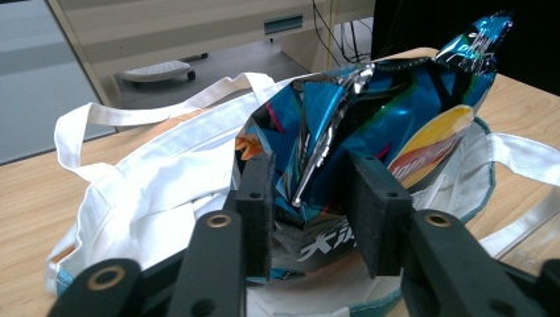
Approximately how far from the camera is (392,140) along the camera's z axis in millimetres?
117

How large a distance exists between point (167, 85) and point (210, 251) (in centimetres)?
184.3

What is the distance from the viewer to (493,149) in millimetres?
179

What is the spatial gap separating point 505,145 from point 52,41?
134.6 centimetres

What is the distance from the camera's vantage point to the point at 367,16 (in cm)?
155.2

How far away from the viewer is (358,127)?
0.350 ft

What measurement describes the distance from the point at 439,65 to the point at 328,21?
1528 mm

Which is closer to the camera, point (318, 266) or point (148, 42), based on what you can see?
point (318, 266)

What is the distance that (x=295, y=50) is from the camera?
183.0cm

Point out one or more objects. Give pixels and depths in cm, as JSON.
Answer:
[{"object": "white tote bag", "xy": [164, 178], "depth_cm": 26.5}, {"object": "crumpled blue snack bag", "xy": [369, 124], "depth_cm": 10.9}]

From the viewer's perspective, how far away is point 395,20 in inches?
52.25

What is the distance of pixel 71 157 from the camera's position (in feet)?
0.800

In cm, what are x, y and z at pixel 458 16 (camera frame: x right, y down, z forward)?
(77.4, -60.9, 121.9)

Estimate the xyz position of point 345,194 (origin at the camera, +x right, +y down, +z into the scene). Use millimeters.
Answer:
(25, 14, 108)

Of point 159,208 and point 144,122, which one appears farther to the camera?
point 144,122

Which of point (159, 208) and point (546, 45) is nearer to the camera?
point (159, 208)

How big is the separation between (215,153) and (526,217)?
28.2 centimetres

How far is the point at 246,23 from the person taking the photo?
4.309 feet
